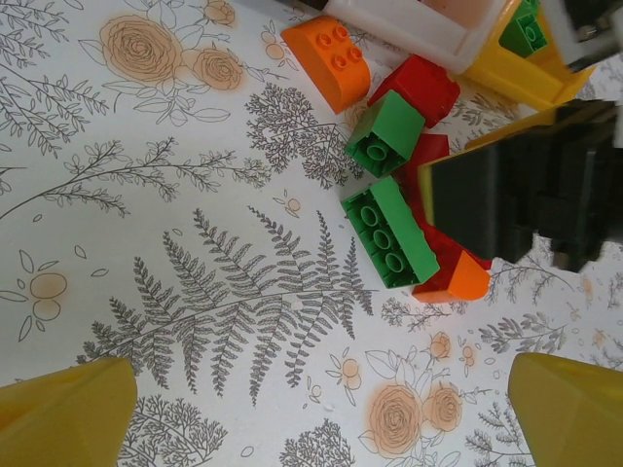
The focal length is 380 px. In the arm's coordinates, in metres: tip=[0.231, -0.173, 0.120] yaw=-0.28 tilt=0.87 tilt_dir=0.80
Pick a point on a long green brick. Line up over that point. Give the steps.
Long green brick: pixel (389, 233)
Where the gripper would land: (212, 360)
Offset right in the image: about 0.091 m
Offset up in the image: about 0.069 m
Image right, in the arm's axes = (cos(yaw), sin(yaw)) = (cos(-0.28), sin(-0.28)) = (0.961, -0.276)
Image up, in the arm's axes = (-sin(yaw), cos(yaw)) = (0.276, 0.961)
Move = offset right * image right + offset up * image up = 0.091 * (0.961, -0.276) + 0.069 * (0.276, 0.961) = (0.106, 0.041) m
Goal = tip + move = (0.231, -0.173) + (0.106, 0.041) = (0.337, -0.132) m
Length of the move = sqrt(0.106^2 + 0.041^2) = 0.114 m
Lined up already (within 0.02 m)? 0.114 >= 0.02, so no
